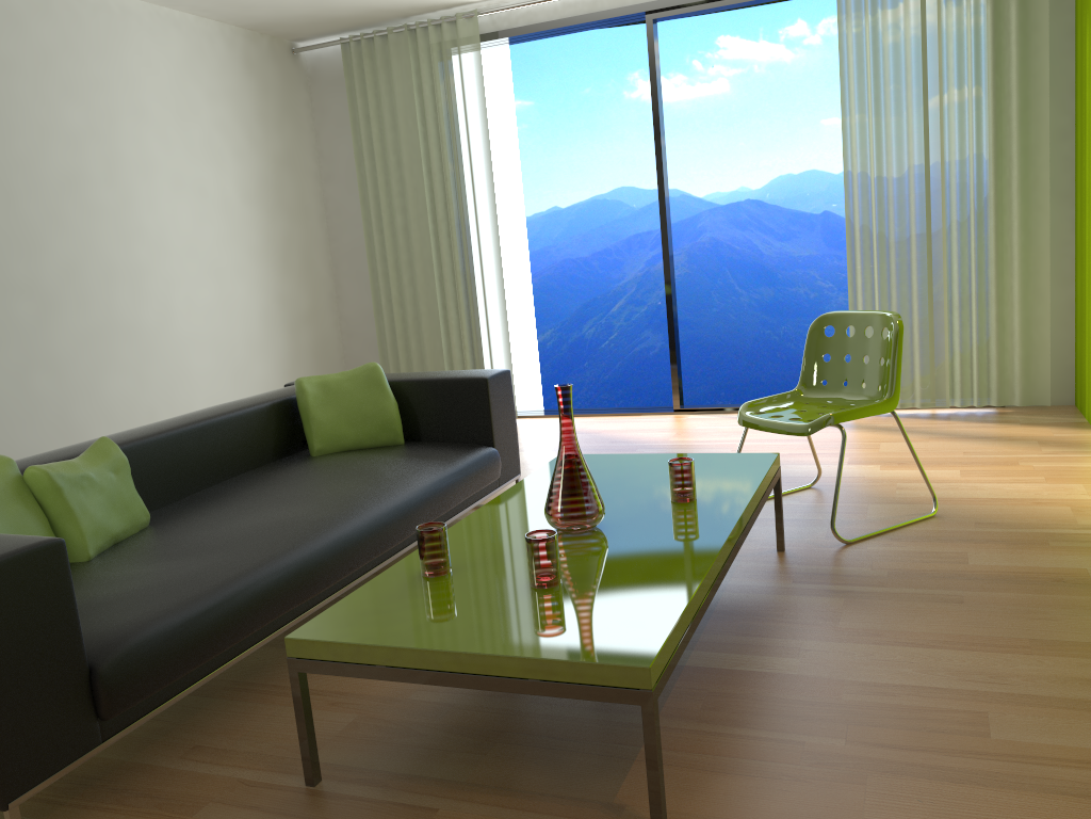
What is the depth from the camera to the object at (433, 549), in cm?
233.4
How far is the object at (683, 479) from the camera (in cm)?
277.1
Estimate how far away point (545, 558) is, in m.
2.147
